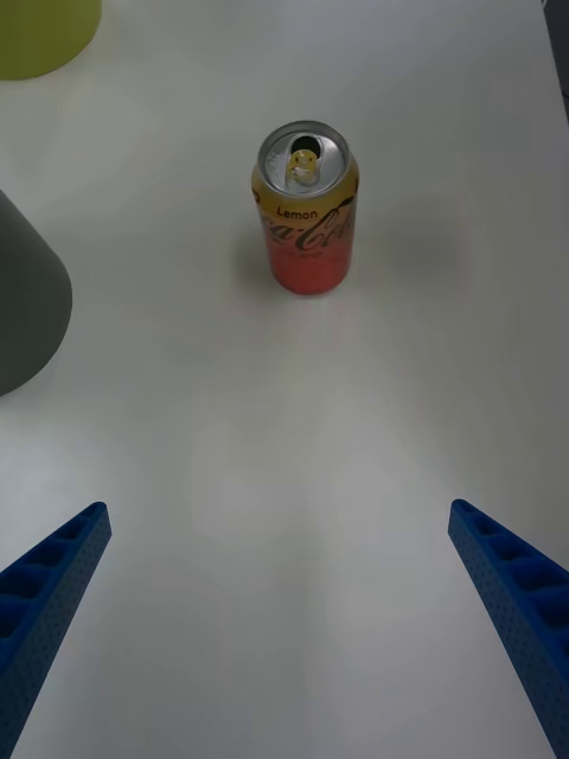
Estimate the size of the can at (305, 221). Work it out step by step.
Physical span ≈ 12.4 cm
Edge pixels: (305, 121), (305, 294)
Apparent span = 294 - 121 = 173 px
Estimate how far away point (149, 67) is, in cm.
46.0
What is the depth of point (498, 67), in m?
0.42
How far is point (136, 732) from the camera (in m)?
0.31
